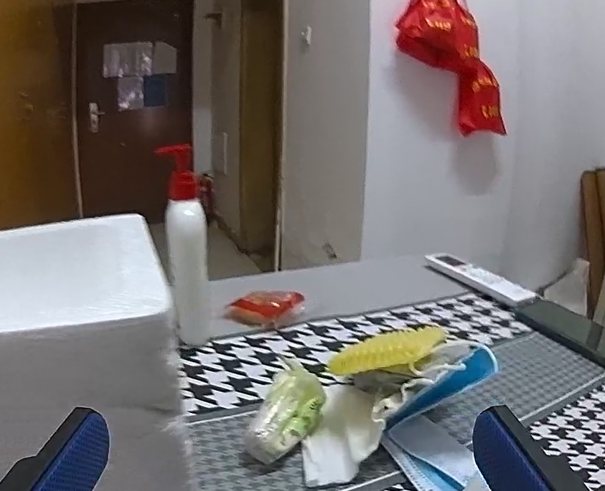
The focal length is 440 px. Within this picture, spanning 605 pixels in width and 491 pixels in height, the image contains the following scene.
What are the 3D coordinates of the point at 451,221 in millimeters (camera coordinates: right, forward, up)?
(594, 1704, 101)

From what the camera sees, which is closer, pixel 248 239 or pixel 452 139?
pixel 452 139

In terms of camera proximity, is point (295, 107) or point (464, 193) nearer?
point (464, 193)

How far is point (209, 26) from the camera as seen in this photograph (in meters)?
3.545

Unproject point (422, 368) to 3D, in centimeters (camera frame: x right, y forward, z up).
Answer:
(8.3, 28.7, -8.3)

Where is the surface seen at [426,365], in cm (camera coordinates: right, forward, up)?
(8.6, 28.9, -8.2)

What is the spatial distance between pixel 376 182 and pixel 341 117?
0.988ft

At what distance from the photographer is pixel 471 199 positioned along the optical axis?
171.9 cm

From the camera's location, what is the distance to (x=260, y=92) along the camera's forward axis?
280.0 cm

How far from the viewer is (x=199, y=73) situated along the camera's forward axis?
364.2 centimetres

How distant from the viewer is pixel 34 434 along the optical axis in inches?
5.53

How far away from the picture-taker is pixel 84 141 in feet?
11.207

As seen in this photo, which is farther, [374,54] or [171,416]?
[374,54]

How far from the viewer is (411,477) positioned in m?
0.268

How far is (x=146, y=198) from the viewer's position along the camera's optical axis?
3765mm

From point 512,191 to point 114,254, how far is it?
6.213 ft

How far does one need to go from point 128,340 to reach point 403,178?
4.950 feet

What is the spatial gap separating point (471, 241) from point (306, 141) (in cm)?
84.1

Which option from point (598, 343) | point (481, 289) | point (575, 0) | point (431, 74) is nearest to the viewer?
point (598, 343)

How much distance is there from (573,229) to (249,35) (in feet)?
7.483

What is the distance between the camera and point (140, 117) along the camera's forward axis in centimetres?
355.6

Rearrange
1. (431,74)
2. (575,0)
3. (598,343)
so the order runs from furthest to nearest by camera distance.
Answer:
(575,0) > (431,74) > (598,343)

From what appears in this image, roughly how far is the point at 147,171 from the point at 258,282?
11.263ft
